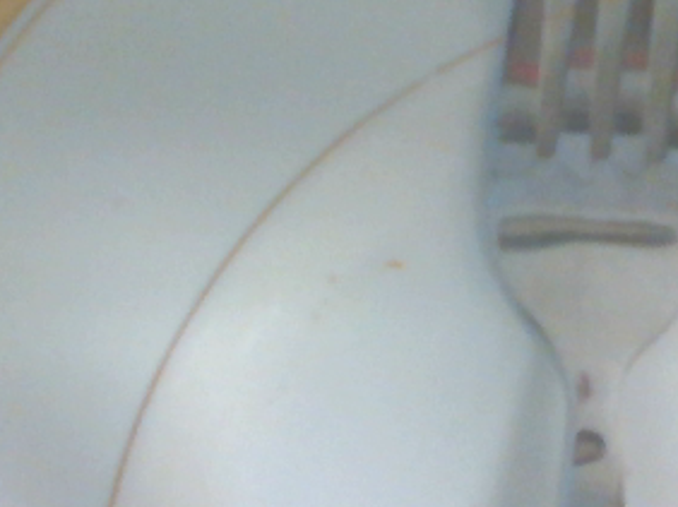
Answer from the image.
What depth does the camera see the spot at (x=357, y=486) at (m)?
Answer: 0.186 metres.
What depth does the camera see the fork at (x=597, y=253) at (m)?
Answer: 0.180 metres.
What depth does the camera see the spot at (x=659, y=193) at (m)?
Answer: 0.179 metres.
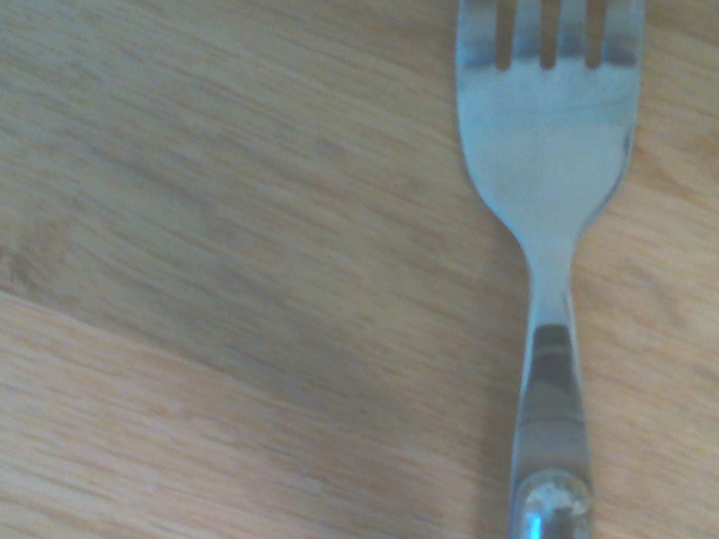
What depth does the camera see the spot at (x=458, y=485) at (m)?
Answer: 0.146 metres.
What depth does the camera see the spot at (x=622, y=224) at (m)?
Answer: 0.145 metres.
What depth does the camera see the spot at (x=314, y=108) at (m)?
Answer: 0.146 metres.
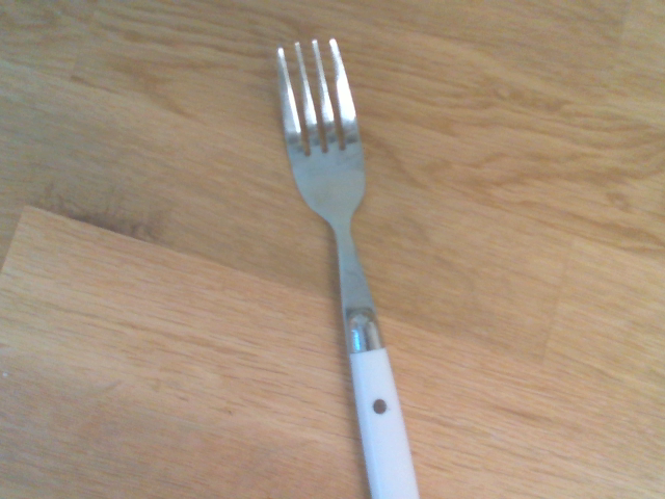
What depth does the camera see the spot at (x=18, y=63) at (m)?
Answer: 0.241 metres.
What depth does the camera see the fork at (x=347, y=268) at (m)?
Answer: 0.229 metres.
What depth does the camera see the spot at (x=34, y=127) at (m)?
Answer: 0.238 metres.
